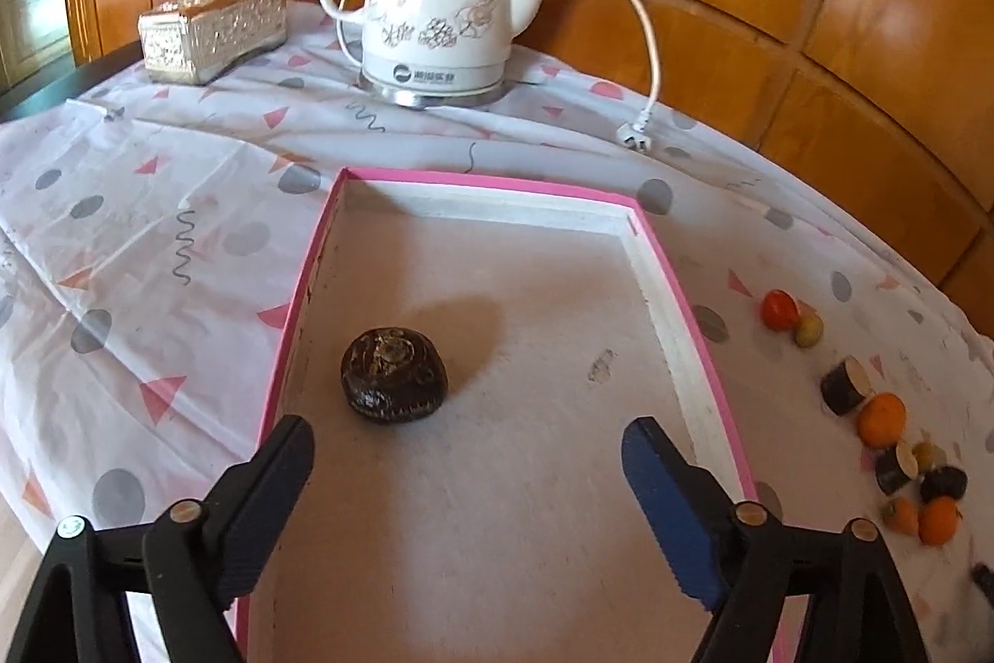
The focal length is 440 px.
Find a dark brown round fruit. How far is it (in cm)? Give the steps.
Position in the image: (393, 375)
Edges: (341, 382), (445, 369)
Size in the image = sqrt((445 - 341)**2 + (382 - 369)**2) = 105 px
True size ~ 4.1 cm
Distance = focal length * true size / size in the image = 440 * 4.1 / 105 = 17.2 cm
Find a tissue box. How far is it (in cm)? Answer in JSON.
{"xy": [211, 29], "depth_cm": 36.1}
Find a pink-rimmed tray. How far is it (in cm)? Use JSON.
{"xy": [676, 292], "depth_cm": 21.5}
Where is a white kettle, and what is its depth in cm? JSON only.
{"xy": [438, 14], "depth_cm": 31.8}
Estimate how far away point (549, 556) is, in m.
0.145
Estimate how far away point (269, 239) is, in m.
0.241
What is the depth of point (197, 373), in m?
0.174
